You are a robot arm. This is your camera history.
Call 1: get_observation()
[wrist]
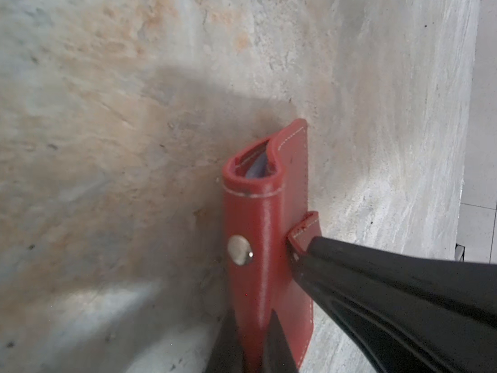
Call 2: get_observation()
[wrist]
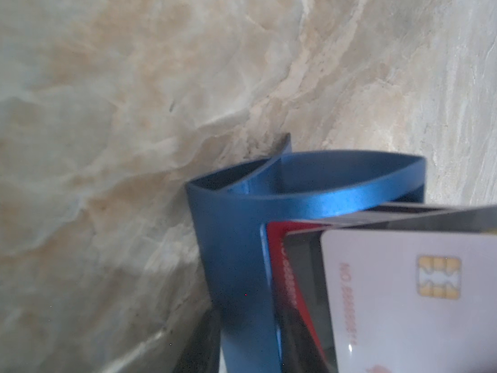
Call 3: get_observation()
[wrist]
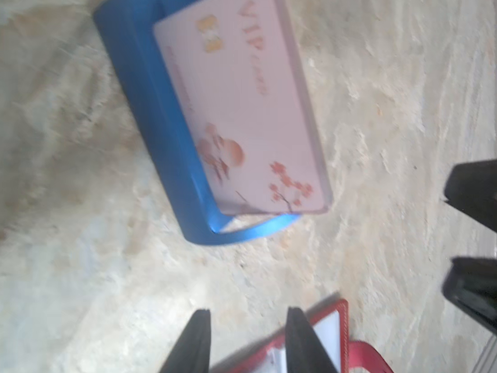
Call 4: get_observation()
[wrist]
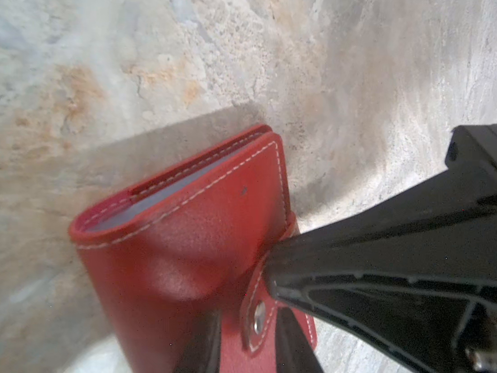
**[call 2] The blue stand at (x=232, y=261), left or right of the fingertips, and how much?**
Left: 0.3 cm

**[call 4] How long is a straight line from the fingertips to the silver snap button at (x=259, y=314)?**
Roughly 1.8 cm

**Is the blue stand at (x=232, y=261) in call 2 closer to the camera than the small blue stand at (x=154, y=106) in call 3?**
Yes

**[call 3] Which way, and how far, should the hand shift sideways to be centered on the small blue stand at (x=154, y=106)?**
Left: 3.9 cm

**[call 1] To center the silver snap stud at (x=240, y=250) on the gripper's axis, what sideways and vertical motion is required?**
Left: 0.2 cm, then up: 3.1 cm

